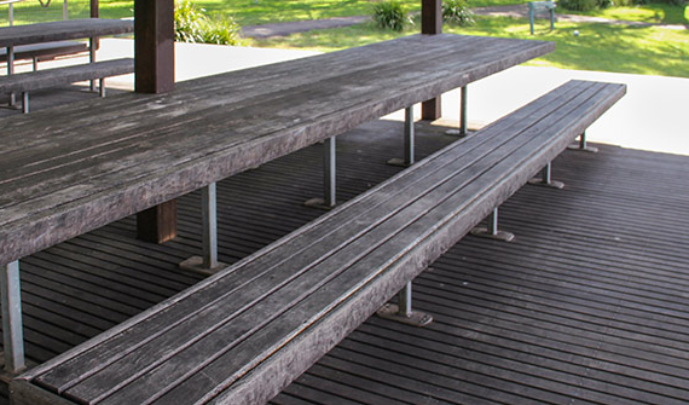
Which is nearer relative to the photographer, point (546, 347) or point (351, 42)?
point (546, 347)

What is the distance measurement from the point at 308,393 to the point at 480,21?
1764 cm

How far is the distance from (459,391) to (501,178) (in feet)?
3.71

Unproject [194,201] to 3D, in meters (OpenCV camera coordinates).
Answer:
(-0.84, -0.01, 4.90)

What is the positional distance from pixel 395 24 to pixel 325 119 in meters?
14.0

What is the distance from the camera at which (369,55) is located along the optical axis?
5445 mm

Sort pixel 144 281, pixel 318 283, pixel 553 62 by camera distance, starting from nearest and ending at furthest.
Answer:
pixel 318 283 < pixel 144 281 < pixel 553 62

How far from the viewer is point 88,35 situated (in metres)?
7.11

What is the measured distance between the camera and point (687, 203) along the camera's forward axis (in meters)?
5.07

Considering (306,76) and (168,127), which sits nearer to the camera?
(168,127)

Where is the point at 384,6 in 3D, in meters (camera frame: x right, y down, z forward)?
(0.78, -3.79, 17.06)

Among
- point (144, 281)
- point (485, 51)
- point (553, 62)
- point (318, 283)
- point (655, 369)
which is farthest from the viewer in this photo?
point (553, 62)

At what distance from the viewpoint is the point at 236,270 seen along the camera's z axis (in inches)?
101

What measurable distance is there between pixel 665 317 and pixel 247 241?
1881mm

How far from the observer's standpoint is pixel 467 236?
174 inches

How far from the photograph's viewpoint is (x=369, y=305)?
99.0 inches

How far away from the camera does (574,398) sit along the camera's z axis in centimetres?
285

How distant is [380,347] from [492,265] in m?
1.05

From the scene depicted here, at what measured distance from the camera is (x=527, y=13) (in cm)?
2204

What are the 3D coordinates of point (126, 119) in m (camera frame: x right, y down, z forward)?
(-0.84, -0.32, 3.34)

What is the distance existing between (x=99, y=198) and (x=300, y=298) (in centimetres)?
60

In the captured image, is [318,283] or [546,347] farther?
[546,347]

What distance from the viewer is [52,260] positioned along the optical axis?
12.8ft
